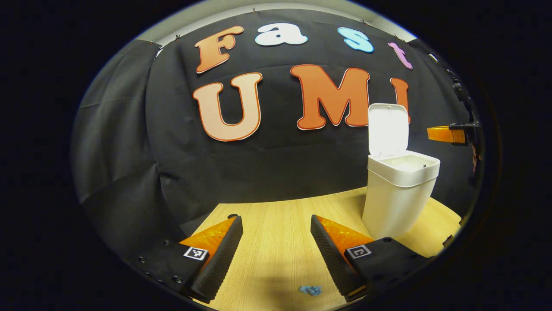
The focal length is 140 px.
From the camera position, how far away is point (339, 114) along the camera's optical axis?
267 mm

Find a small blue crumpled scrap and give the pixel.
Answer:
(310, 290)

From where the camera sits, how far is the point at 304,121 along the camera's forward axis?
0.919 feet

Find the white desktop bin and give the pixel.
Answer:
(399, 198)

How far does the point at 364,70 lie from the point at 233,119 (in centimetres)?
35.1

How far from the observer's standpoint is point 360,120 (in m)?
0.267

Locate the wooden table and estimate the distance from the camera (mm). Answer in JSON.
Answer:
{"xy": [276, 250], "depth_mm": 199}

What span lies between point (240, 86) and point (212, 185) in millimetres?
303

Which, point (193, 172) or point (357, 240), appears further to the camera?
point (193, 172)

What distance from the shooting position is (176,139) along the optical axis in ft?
0.963

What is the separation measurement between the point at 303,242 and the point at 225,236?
0.184 m

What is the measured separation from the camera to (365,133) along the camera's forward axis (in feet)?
0.922

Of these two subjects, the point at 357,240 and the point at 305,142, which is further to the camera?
the point at 305,142

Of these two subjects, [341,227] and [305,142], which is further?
[305,142]

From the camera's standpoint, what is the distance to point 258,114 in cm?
28.1

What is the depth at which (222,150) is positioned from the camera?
0.317m

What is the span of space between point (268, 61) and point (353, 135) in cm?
27.5

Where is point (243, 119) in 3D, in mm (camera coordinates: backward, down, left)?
(-288, -97, 74)

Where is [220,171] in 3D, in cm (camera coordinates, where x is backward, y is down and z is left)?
(-33.9, 3.9, 14.8)

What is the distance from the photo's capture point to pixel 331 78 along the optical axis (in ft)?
0.777
